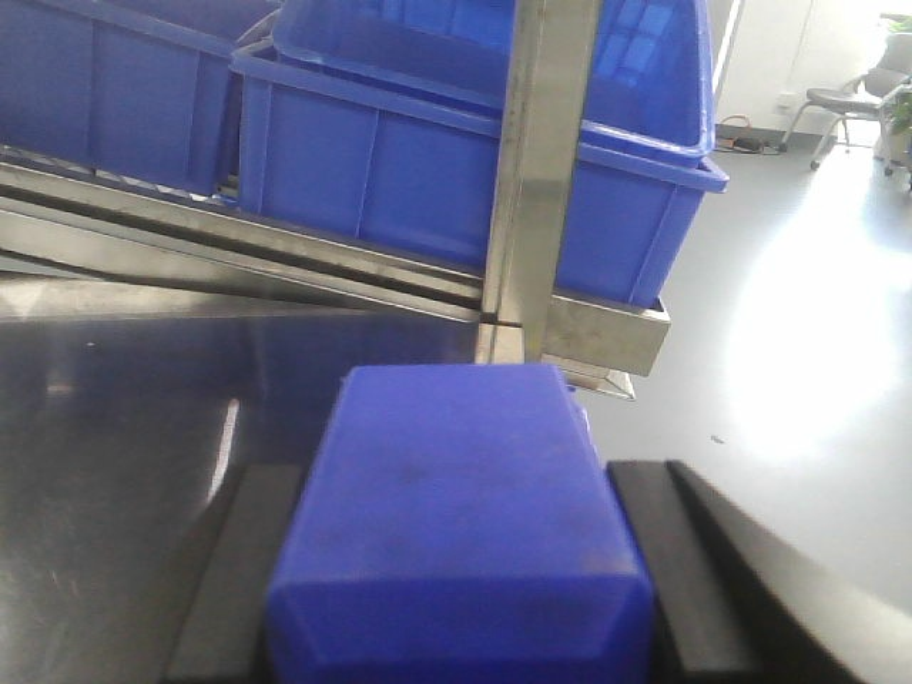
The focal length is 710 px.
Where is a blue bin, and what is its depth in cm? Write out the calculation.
Pixel: (460, 549)
Edge pixels: (291, 524), (626, 524)
Size in pixels = 626 - 291 = 335 px
True size ≈ 4.0 cm
Depth = focal length · true size / size in pixels = 710 · 4.0 / 335 = 8.5 cm
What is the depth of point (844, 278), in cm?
277.1
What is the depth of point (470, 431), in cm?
10.4
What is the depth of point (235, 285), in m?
0.683
